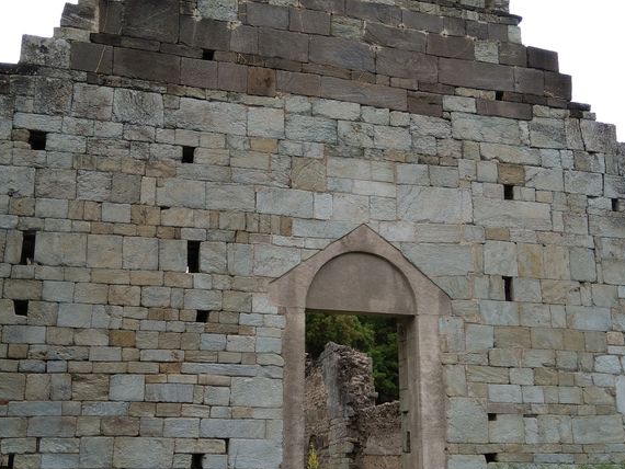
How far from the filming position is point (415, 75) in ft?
30.0

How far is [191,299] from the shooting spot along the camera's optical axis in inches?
303

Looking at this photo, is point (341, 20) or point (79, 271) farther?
point (341, 20)

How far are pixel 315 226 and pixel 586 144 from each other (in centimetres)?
363

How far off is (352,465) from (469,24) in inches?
284

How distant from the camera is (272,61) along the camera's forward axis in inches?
340

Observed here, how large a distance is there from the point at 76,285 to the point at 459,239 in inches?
159

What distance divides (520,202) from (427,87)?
5.50 ft

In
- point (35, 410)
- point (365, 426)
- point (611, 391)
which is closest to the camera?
point (35, 410)

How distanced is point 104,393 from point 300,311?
2046 millimetres

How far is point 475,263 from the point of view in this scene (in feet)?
28.5

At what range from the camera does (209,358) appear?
7.57 meters

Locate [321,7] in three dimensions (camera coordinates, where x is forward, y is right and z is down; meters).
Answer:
(8.99, 0.10, -2.55)

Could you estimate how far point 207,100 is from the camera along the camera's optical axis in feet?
27.3

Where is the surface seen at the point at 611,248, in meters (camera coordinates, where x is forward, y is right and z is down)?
(9.29, 3.43, 0.16)

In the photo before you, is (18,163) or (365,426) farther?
(365,426)

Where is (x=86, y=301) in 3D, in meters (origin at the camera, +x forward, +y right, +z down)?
(7.44, -2.12, 0.63)

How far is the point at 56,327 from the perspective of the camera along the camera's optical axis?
731 centimetres

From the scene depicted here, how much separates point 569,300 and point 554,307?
220 millimetres

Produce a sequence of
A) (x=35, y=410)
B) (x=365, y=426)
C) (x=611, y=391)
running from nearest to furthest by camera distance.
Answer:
(x=35, y=410) → (x=611, y=391) → (x=365, y=426)

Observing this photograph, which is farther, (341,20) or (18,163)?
(341,20)

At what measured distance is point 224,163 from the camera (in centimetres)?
817

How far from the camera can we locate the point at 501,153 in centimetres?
920
